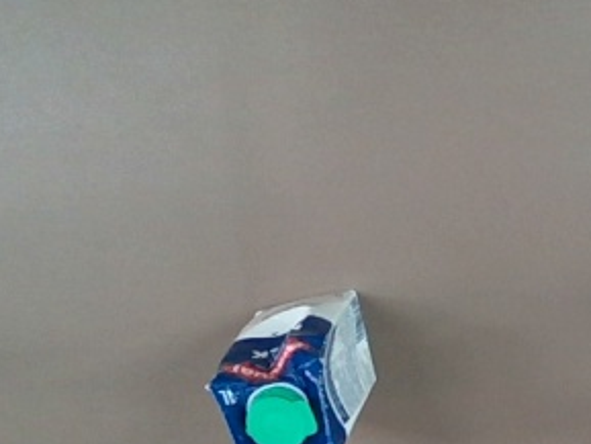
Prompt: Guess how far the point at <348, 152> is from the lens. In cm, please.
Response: The depth is 55.8 centimeters.

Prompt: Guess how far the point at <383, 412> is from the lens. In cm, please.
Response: The depth is 57.0 centimeters.

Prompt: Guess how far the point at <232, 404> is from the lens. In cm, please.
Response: The depth is 39.5 centimeters.

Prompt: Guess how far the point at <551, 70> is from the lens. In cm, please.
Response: The depth is 53.3 centimeters.

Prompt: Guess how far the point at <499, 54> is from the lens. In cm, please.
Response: The depth is 53.7 centimeters.

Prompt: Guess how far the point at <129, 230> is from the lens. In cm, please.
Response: The depth is 58.6 centimeters.

